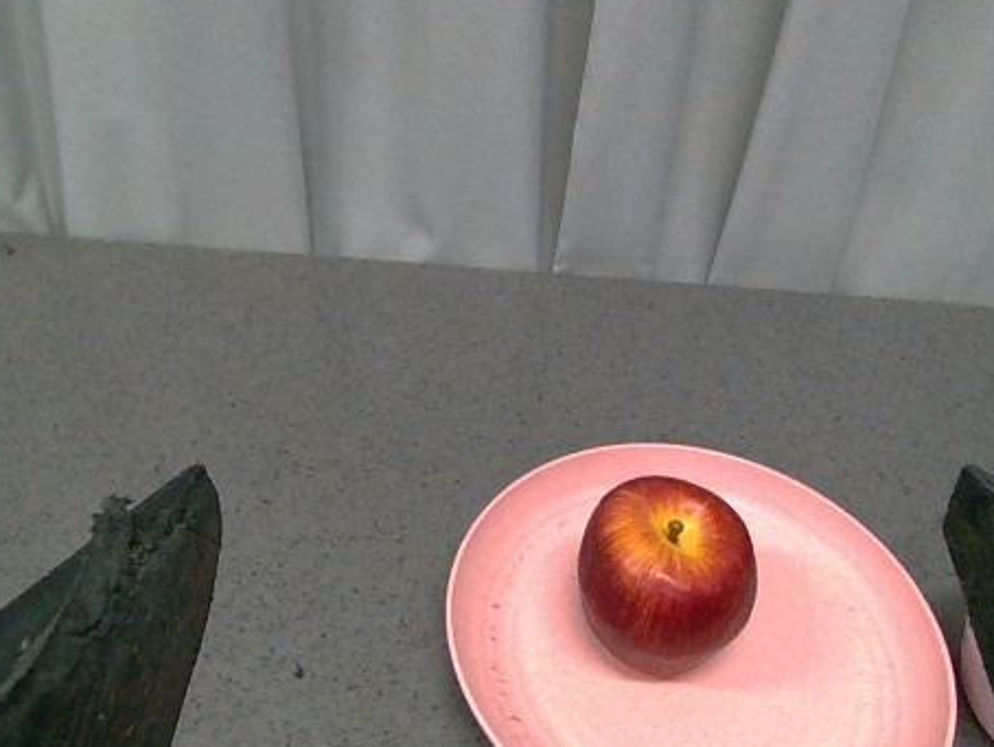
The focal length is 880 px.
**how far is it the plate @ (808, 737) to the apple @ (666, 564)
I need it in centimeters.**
around 10.1cm

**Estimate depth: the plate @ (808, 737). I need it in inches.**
around 14.7in

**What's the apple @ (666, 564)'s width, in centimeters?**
around 7.5cm

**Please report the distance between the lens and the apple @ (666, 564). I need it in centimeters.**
around 36.4cm

